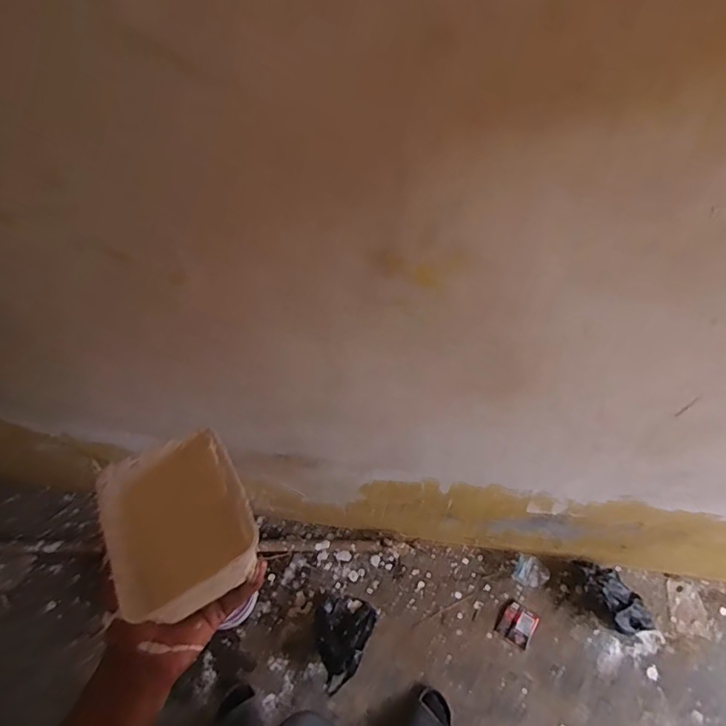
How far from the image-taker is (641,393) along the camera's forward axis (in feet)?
1.943

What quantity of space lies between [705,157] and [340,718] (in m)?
1.338

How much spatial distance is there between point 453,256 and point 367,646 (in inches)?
45.84

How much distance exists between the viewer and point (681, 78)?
0.289m

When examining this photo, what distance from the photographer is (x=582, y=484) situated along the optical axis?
2.941 feet

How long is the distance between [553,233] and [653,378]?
0.855 feet

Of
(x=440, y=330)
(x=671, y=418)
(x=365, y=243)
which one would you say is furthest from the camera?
(x=671, y=418)

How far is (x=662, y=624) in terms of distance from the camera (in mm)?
1305

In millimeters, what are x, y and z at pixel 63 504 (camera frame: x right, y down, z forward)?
(-824, 388, 1398)

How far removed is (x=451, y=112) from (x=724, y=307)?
30.6 cm

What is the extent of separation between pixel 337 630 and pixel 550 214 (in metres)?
1.221

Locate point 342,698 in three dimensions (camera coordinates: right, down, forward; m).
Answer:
(-0.049, 0.805, 1.222)

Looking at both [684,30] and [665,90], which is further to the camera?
[665,90]

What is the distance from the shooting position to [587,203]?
0.374 metres

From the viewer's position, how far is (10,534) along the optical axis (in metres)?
1.367

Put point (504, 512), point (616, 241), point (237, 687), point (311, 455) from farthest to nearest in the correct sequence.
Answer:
point (237, 687), point (504, 512), point (311, 455), point (616, 241)

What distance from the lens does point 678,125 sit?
31.5 centimetres

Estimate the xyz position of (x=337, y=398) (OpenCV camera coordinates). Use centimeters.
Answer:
(-3.7, 5.1, 72.8)

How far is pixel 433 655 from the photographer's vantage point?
1.282 m

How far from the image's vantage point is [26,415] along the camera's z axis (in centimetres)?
101.7

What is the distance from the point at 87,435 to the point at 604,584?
1.260 meters

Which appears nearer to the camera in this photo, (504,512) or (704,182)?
(704,182)

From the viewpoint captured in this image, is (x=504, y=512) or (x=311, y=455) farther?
(x=504, y=512)
